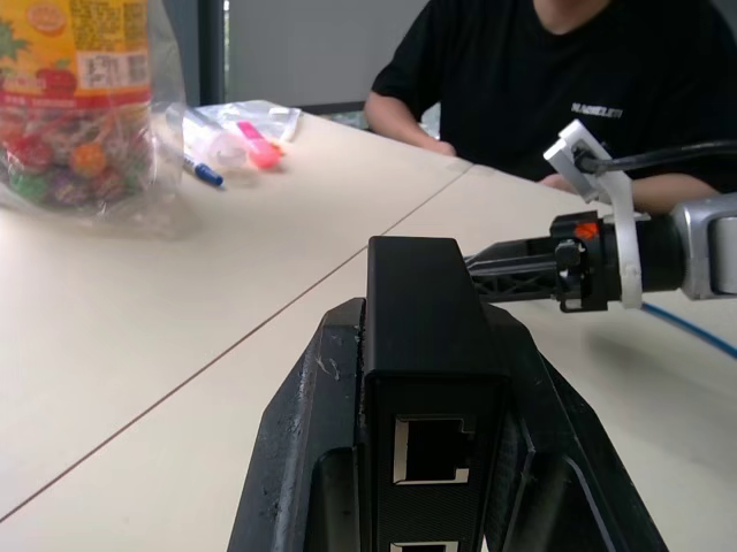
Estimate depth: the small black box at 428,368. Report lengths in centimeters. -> 6.0cm from the camera.
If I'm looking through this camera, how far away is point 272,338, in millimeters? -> About 263mm.
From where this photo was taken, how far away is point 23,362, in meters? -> I'd estimate 0.220m.
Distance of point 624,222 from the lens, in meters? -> I'd estimate 0.238m.
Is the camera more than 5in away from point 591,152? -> yes
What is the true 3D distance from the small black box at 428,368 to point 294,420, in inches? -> 0.8in
